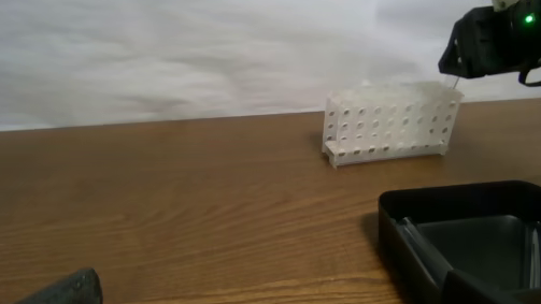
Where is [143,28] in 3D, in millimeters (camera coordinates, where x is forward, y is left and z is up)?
(543, 197, 192)

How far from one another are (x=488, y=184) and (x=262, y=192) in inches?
9.77

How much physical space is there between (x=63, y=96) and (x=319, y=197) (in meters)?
0.46

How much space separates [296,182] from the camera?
451mm

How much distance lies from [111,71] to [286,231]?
40.3 centimetres

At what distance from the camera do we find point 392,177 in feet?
1.51

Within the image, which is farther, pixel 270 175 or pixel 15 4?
pixel 15 4

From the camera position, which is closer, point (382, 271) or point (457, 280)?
point (457, 280)

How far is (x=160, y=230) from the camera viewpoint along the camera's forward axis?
1.207 feet

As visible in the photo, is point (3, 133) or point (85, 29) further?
point (3, 133)

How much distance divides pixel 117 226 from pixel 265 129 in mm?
290

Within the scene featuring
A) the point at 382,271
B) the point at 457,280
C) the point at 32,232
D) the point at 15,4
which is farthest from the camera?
the point at 15,4

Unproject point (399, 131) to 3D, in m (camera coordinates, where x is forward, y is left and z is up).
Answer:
(0.476, -0.176, 0.028)

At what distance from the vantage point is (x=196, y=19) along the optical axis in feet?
1.80

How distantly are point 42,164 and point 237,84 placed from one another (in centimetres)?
32.2

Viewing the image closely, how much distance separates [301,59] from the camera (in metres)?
0.60

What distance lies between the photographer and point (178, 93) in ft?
1.98

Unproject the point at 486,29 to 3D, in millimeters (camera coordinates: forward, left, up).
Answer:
(361, -222, 126)

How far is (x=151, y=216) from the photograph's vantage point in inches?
15.29

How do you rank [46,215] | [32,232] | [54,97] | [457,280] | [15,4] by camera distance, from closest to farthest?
[457,280] < [32,232] < [46,215] < [15,4] < [54,97]

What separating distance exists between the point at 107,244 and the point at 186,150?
202mm

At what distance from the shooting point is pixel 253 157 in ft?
1.66

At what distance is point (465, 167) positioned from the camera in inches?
19.07
